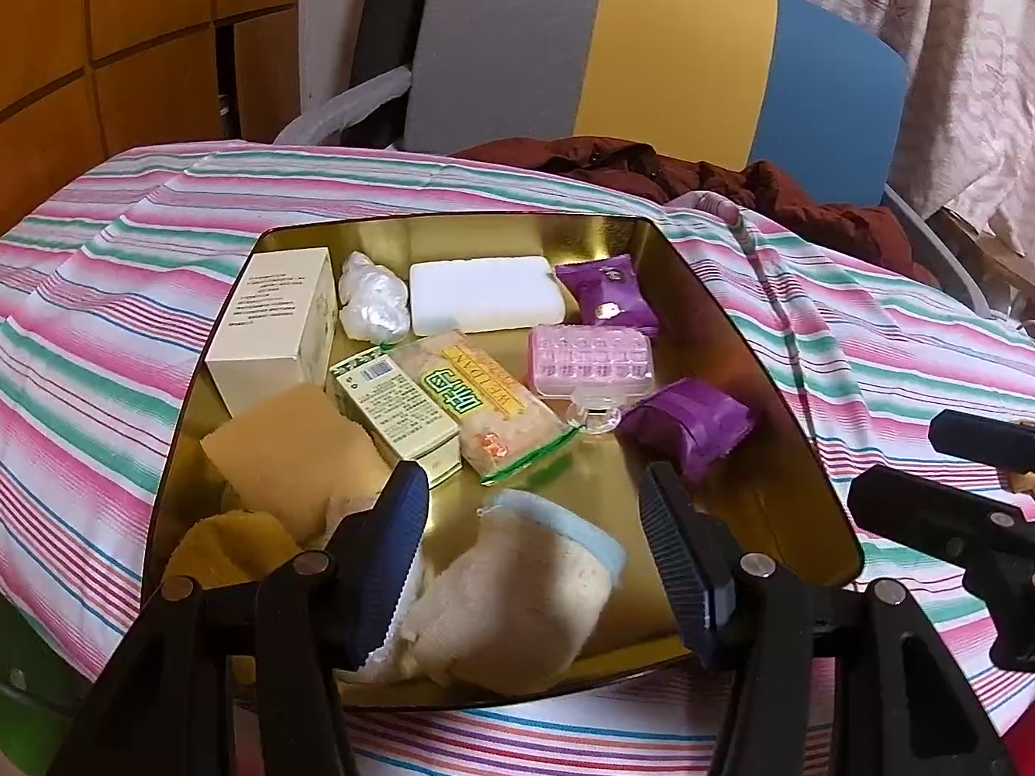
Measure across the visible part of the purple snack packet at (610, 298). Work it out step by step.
Actual size: about 4.2 cm
Opposite edges: (578, 312), (639, 287)
Size in the image = sqrt((639 - 578)^2 + (312 - 287)^2) = 66 px
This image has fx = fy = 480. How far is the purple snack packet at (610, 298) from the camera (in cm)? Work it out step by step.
Distance from the camera = focal length * actual size / size in the image = 480 * 4.2 / 66 = 30.5 cm
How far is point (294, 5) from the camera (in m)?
1.004
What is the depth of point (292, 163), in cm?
47.1
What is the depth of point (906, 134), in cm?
81.8
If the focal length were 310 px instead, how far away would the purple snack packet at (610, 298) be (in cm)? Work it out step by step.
Distance from the camera = focal length * actual size / size in the image = 310 * 4.2 / 66 = 19.7 cm
